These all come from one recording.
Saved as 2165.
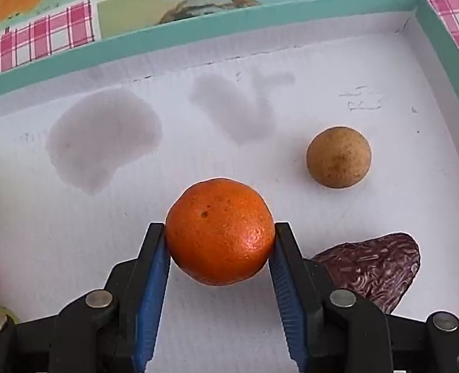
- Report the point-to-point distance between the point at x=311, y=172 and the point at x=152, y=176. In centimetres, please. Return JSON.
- {"value_cm": 6.8}
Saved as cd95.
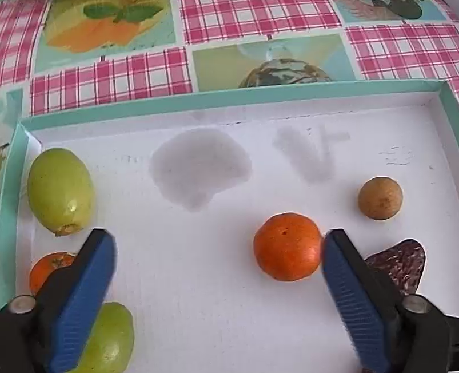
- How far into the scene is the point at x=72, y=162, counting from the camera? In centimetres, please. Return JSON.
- {"value_cm": 17.7}
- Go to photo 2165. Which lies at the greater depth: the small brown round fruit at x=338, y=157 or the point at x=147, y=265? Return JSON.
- {"value": "small brown round fruit at x=338, y=157"}
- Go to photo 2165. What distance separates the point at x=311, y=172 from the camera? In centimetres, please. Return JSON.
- {"value_cm": 14.2}
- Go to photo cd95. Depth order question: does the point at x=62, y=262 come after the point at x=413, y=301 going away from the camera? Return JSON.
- {"value": true}
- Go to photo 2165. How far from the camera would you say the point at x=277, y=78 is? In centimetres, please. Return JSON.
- {"value_cm": 16.1}
